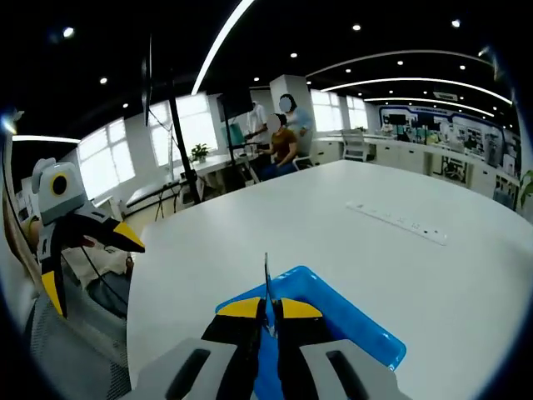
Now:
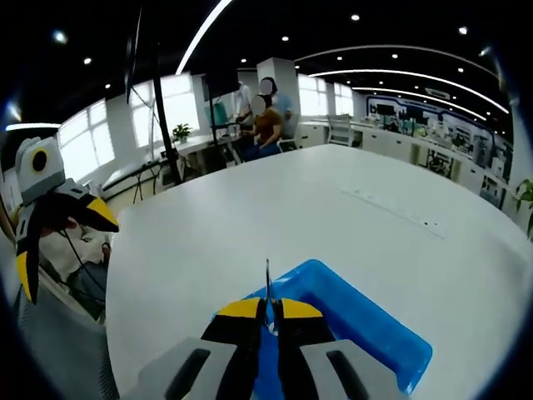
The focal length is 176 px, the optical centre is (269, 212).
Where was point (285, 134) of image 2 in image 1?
[301, 152]
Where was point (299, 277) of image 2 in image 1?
[292, 281]
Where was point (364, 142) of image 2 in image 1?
[378, 154]
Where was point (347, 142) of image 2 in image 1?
[362, 156]
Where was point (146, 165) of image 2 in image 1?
[167, 185]
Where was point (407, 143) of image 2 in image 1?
[420, 152]
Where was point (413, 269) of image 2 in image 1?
[407, 277]
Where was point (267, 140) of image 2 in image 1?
[284, 158]
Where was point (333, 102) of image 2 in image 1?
[347, 116]
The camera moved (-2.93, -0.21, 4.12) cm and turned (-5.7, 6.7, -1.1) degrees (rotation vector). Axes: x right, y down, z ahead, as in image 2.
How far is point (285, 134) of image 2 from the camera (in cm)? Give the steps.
Match in image 1: (301, 152)
Lens distortion: too large to triangulate
Depth by eye: about 211.4 cm
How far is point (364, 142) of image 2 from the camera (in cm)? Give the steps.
Match in image 1: (378, 154)
Lens distortion: too large to triangulate
Depth by eye: about 216.6 cm
